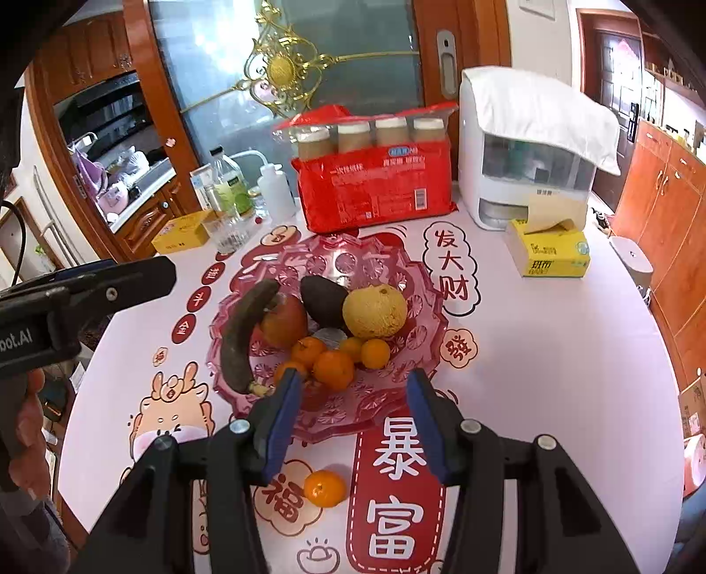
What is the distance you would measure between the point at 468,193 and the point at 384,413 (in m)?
0.413

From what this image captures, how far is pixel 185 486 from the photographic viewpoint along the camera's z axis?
0.181 ft

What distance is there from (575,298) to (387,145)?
0.398 metres

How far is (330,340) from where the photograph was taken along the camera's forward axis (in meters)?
0.345

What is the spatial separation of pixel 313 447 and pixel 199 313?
31.2cm

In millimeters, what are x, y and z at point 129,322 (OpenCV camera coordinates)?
(-499, 40, 445)

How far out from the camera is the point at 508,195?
0.364 m

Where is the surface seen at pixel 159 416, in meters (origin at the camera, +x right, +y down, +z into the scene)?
(-0.291, 0.168, 0.299)

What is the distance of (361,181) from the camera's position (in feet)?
1.397

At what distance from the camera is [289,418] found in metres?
0.090

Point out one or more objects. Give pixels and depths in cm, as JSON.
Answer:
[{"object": "smooth printed tablecloth", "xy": [552, 375], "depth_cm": 26.2}, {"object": "matt white cloth", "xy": [543, 111], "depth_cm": 24.3}]

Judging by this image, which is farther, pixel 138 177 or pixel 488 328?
pixel 138 177

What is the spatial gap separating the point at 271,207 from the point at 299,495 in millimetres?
538

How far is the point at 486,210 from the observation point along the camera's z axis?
415 mm

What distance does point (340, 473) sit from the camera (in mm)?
240

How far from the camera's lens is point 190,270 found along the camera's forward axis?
51.4 centimetres

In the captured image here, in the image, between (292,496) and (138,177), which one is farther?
(138,177)

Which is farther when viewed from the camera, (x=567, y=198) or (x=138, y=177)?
(x=138, y=177)
